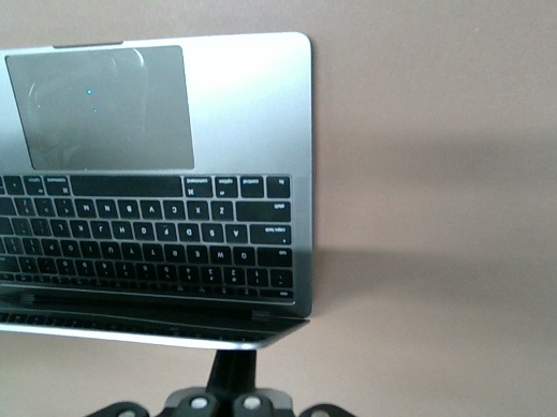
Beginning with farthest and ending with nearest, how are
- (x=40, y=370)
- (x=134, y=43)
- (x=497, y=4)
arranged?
(x=40, y=370) > (x=134, y=43) > (x=497, y=4)

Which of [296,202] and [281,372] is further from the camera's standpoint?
[281,372]

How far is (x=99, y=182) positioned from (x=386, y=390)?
29.4 cm

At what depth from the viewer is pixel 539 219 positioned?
286 millimetres

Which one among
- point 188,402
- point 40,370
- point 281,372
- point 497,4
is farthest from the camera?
point 40,370

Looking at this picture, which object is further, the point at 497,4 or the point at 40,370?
the point at 40,370

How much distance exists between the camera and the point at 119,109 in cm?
29.4

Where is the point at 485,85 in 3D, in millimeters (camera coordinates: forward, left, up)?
(263, -129, 77)

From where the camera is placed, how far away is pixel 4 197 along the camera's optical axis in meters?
0.337

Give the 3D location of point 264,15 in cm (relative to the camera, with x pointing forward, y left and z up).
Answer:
(26.8, 0.9, 12.3)

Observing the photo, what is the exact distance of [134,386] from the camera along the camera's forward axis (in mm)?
399

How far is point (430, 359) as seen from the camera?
0.336 m

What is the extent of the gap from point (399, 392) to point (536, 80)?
0.850ft

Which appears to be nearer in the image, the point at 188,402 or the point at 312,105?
the point at 188,402

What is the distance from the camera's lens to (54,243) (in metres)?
0.345

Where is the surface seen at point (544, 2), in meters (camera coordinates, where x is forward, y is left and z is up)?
(0.244, -0.152, 0.118)

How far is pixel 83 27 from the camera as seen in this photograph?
287 millimetres

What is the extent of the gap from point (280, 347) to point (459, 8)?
282 mm

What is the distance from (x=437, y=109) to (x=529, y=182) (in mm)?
79

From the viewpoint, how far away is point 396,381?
34.8cm

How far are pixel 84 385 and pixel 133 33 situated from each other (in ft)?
1.116

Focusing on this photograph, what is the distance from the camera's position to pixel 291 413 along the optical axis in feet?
0.396

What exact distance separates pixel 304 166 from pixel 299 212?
34 mm
